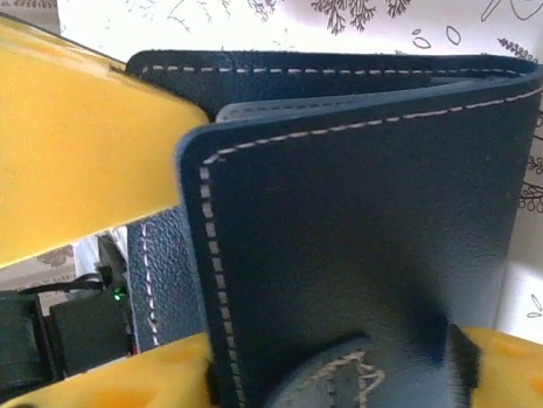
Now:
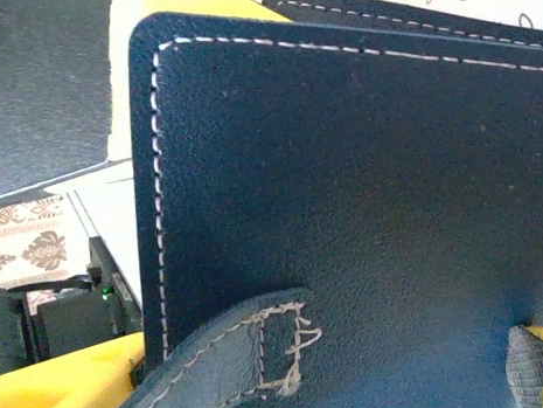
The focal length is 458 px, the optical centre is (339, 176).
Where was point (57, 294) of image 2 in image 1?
[69, 294]
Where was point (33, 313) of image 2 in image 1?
[46, 315]
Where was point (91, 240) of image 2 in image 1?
[101, 240]
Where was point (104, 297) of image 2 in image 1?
[116, 297]
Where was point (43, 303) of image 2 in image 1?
[56, 304]
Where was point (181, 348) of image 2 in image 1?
out of view
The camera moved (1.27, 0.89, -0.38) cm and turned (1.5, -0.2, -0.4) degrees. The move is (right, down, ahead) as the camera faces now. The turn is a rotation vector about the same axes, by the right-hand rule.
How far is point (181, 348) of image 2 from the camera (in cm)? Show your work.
Same point in image 1: out of view, so can't triangulate
Depth ≈ 6.3 cm
